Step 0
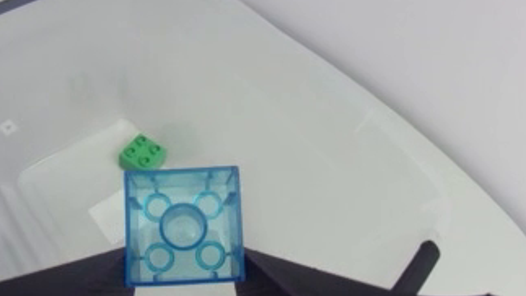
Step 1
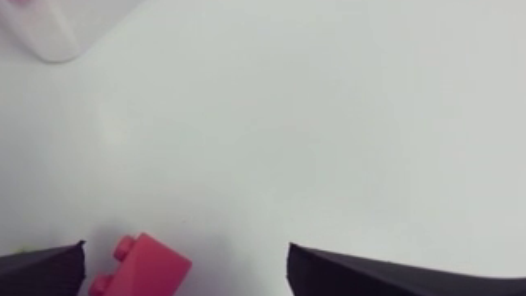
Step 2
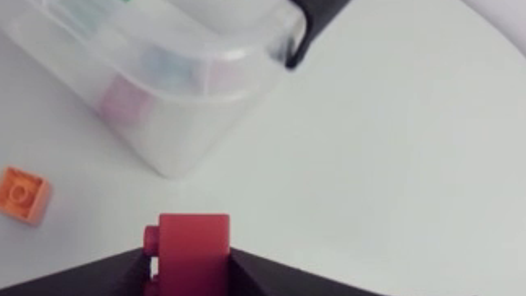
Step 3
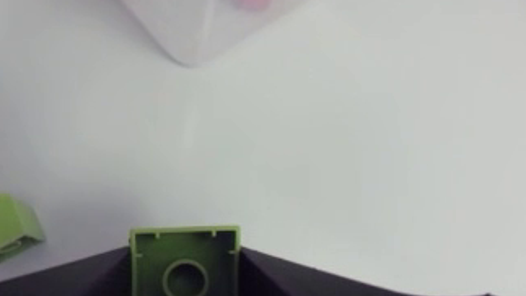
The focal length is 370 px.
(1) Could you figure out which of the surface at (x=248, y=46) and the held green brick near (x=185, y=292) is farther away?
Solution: the surface at (x=248, y=46)
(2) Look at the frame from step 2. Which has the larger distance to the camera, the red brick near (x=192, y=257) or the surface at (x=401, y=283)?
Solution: the surface at (x=401, y=283)
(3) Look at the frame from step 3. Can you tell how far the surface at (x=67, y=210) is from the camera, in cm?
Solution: about 16.5 cm
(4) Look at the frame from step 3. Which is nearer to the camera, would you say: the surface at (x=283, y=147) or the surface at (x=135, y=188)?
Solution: the surface at (x=135, y=188)
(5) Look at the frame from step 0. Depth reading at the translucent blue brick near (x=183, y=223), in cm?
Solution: about 9.7 cm
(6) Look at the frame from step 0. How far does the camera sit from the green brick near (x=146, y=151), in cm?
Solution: about 31.4 cm
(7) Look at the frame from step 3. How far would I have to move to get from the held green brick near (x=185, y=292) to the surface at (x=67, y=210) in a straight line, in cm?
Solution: about 10.4 cm
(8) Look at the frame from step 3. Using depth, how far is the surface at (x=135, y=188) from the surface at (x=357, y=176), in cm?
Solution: about 12.5 cm
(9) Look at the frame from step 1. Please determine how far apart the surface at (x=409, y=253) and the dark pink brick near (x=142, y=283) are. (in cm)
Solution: about 12.2 cm
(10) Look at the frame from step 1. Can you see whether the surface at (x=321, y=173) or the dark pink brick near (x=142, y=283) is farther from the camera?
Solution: the surface at (x=321, y=173)
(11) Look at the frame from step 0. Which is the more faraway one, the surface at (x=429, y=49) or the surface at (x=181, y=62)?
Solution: the surface at (x=429, y=49)
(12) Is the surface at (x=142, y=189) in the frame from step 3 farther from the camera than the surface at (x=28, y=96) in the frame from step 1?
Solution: yes
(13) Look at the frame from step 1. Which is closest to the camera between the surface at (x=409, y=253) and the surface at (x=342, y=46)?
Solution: the surface at (x=409, y=253)
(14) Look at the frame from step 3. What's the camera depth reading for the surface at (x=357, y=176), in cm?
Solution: about 21.4 cm
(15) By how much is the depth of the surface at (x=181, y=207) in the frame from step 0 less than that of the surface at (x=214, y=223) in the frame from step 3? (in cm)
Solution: 8.5 cm
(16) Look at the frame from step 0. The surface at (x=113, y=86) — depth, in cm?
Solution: about 31.3 cm
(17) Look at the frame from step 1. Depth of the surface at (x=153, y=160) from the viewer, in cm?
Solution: about 14.8 cm
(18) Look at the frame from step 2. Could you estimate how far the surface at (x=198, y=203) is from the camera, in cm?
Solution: about 25.6 cm
